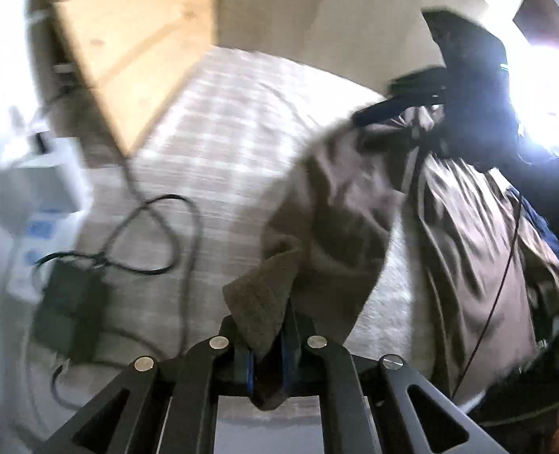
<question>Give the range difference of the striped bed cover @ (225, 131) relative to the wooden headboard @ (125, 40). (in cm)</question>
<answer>Approx. 12.5 cm.</answer>
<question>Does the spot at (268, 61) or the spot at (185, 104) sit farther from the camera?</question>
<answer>The spot at (268, 61).</answer>
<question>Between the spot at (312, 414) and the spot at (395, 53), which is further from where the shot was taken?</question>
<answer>The spot at (395, 53).</answer>
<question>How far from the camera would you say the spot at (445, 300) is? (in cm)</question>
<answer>Approx. 23.3 cm.</answer>
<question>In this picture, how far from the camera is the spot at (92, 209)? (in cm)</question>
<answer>Approx. 16.7 cm.</answer>
